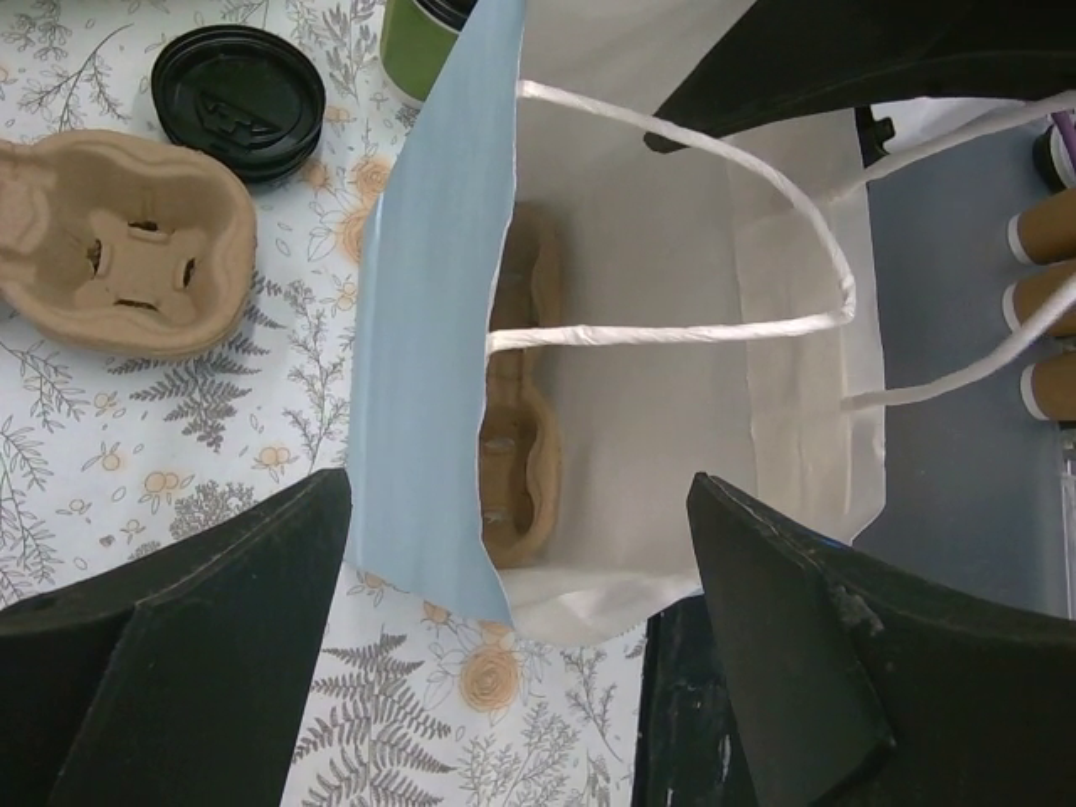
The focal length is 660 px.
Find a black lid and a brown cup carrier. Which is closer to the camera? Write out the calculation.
Black lid: at (237, 93), depth ≈ 38.7 cm
Brown cup carrier: at (128, 231), depth ≈ 35.1 cm
Compare the depths: 35.1 < 38.7
Answer: brown cup carrier
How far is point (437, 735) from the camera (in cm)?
39.7
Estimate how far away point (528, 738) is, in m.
0.419
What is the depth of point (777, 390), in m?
0.242
